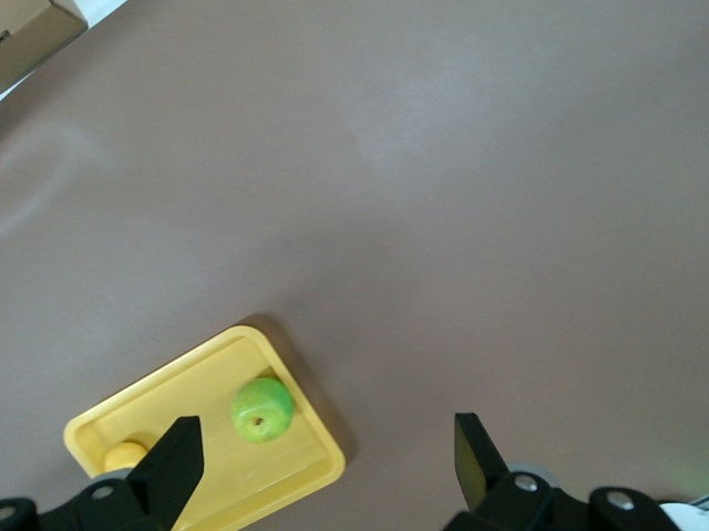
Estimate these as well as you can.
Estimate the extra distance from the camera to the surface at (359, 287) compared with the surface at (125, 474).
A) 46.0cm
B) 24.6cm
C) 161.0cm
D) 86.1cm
A) 46.0cm
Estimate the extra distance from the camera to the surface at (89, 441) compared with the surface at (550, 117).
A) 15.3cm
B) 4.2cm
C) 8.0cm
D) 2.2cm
C) 8.0cm
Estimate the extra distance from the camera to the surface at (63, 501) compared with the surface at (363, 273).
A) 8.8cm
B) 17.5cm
A) 8.8cm
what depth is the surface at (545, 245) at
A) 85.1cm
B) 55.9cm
B) 55.9cm
